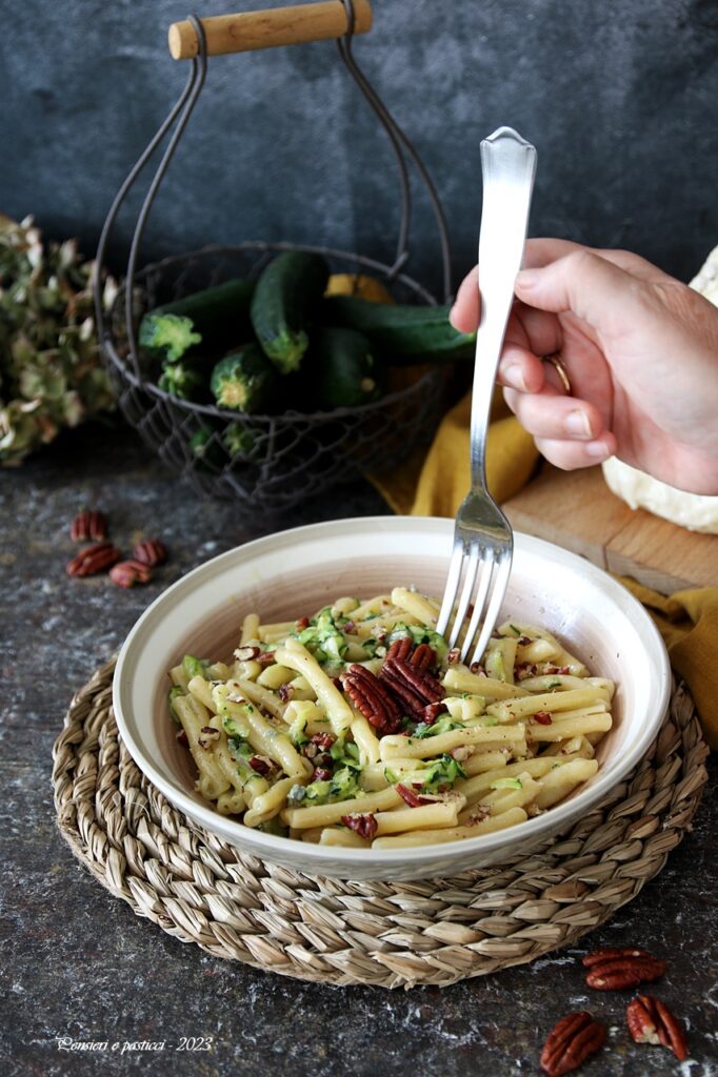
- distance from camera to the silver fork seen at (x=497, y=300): 63cm.
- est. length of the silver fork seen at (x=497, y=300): 20cm.
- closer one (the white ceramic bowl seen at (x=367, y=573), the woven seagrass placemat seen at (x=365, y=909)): The woven seagrass placemat.
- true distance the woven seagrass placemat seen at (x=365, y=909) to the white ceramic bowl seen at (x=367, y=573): 17cm.
